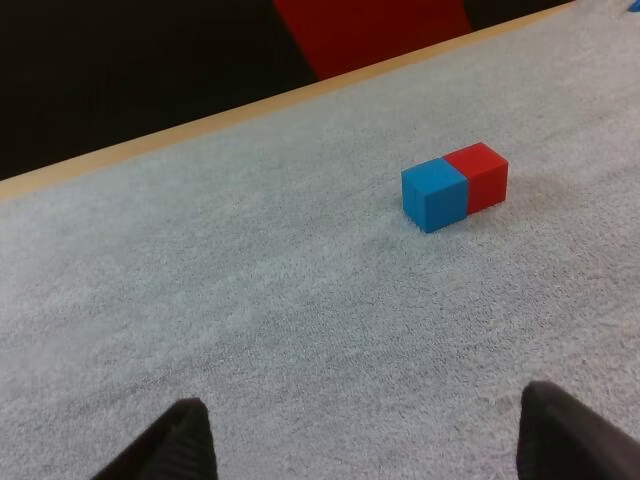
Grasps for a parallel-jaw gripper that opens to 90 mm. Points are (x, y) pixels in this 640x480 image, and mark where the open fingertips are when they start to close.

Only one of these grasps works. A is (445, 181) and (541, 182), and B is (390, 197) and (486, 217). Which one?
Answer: B

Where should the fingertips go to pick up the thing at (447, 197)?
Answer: [[399, 207], [510, 189]]

